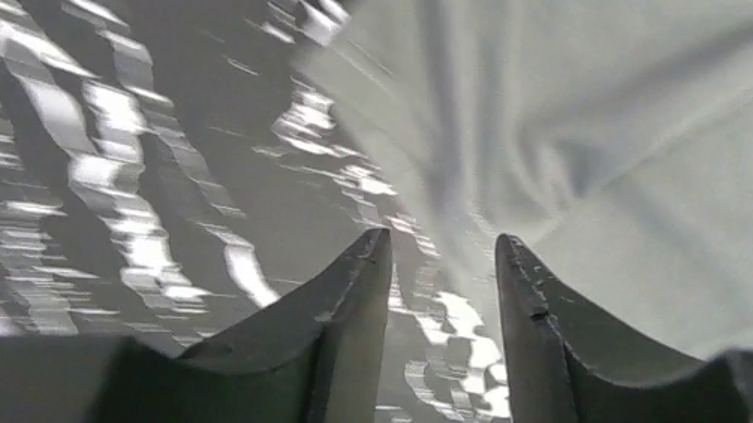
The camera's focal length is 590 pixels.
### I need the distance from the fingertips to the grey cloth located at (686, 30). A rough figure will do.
roughly 140 millimeters

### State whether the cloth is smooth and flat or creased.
Creased, with raised folds

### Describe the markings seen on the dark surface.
Bright white, wavy streaks

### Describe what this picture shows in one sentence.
A blurry view past two dark gripper fingers shows a pale grey cloth lying on a dark surface with bright white streaks.

